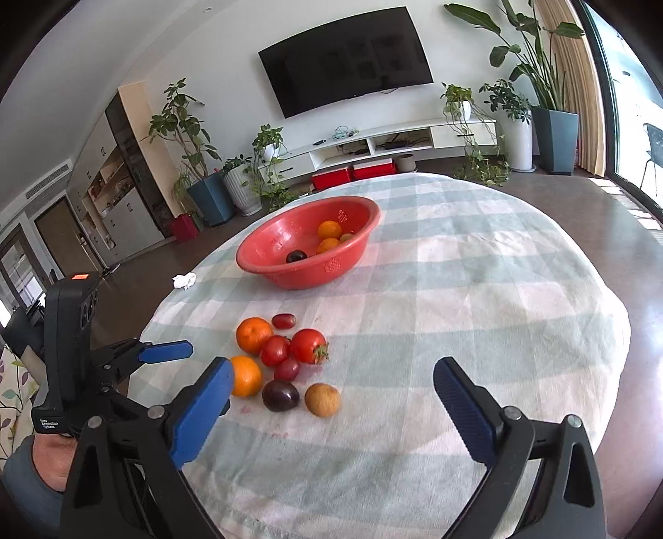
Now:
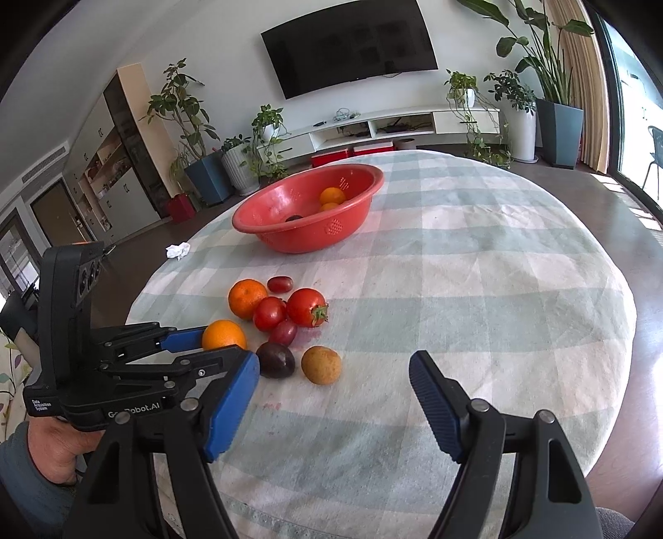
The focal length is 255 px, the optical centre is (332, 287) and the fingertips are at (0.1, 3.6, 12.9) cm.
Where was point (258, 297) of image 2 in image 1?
[264, 335]
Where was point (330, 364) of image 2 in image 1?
[330, 400]
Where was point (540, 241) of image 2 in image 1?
[531, 269]
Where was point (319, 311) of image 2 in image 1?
[320, 350]
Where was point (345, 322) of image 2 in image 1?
[344, 359]
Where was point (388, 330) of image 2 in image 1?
[383, 366]
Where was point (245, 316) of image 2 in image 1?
[252, 352]
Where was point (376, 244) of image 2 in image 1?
[373, 279]
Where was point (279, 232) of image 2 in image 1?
[281, 274]
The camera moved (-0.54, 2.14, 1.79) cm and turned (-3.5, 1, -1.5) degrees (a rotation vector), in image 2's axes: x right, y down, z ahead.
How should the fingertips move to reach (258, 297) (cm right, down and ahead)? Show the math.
In image 1: (264, 335)
Lens distortion: too large to triangulate
Depth by eye ≈ 22.7 cm
Right of the camera ≈ -6.8 cm
Down from the camera ≈ 0.9 cm
From the fingertips = (right, down, depth) - fingertips = (-6.8, 0.9, 22.7) - (0.1, 3.6, 12.9) = (-6.9, -2.7, 9.8) cm
Between the fingers? no
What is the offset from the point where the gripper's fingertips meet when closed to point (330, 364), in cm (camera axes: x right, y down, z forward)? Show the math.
In image 1: (330, 400)
Lens distortion: too large to triangulate
Depth by eye ≈ 16.0 cm
Right of the camera = (x - centre x) · depth / focal length = (330 - 332) · 16.0 / 255 = -0.1 cm
Down from the camera = (y - centre y) · depth / focal length = (364 - 287) · 16.0 / 255 = 4.8 cm
From the fingertips = (right, down, depth) - fingertips = (-0.1, 4.8, 16.0) - (0.1, 3.6, 12.9) = (-0.2, 1.2, 3.1) cm
Between the fingers? no
